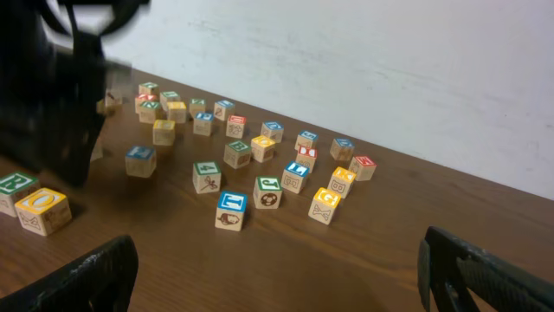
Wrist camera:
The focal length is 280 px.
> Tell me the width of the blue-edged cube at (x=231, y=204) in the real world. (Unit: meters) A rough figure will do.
The blue-edged cube at (x=231, y=204): about 0.03 m.
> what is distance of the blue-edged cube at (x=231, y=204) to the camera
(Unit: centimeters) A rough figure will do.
About 32 cm from the camera.
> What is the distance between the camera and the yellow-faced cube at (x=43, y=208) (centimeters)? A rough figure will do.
Close to 26 cm.
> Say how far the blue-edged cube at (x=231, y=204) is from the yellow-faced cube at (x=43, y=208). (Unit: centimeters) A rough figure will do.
Around 18 cm, point to point.
